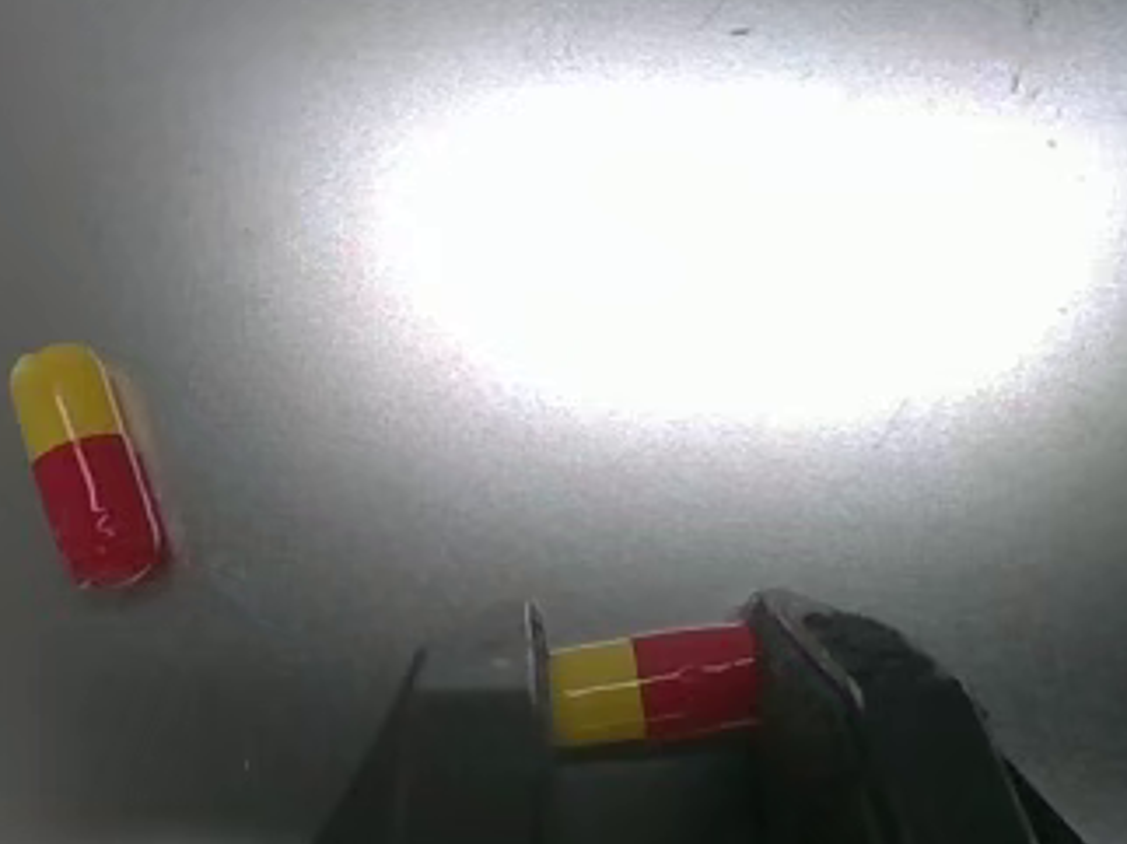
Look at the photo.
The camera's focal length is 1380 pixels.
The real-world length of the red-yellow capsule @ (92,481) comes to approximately 0.019 m.
